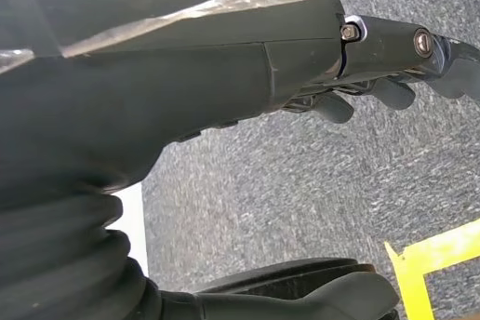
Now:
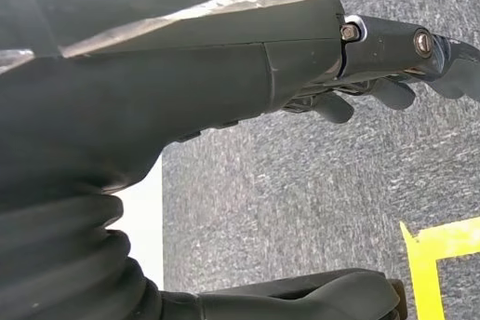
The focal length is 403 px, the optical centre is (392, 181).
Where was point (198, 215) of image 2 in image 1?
[184, 262]
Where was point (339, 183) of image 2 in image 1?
[321, 212]
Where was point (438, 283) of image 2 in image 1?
[428, 297]
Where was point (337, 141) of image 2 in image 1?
[316, 172]
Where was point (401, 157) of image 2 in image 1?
[379, 179]
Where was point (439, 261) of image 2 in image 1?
[426, 276]
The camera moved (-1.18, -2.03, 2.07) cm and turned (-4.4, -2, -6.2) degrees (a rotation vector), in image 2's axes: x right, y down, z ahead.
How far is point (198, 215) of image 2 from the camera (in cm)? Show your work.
Match in image 1: (184, 262)
Lens distortion: small
With the camera's turn undone = (184, 262) rotated by (4.4, 2, 6.2) degrees = (198, 208)
Parallax in y = 208 - 215 = -7 px, too small to triangulate
Depth by eye ≈ 119.0 cm
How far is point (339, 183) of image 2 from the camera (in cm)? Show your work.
Match in image 1: (321, 212)
Lens distortion: small
With the camera's turn undone = (321, 212) rotated by (4.4, 2, 6.2) degrees = (334, 174)
Parallax in y = 174 - 183 = -9 px, too small to triangulate
Depth by eye ≈ 85.8 cm
